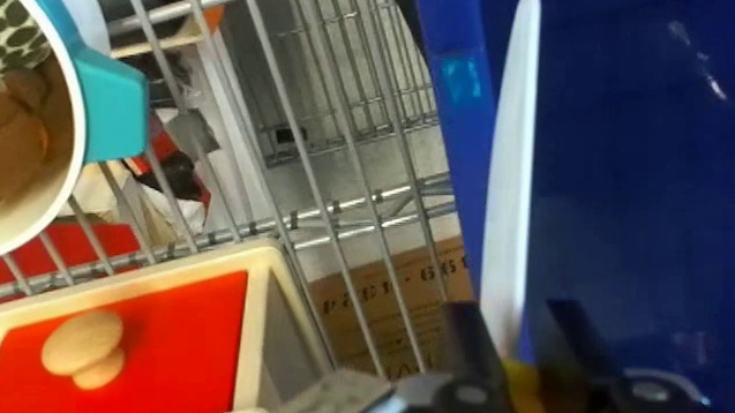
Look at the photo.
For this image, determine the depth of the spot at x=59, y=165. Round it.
The spot at x=59, y=165 sits about 30 cm away.

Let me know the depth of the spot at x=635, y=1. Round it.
It's about 30 cm away.

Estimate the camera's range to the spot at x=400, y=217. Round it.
Maybe 38 cm.

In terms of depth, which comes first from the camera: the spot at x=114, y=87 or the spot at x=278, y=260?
The spot at x=114, y=87 is the nearer one.

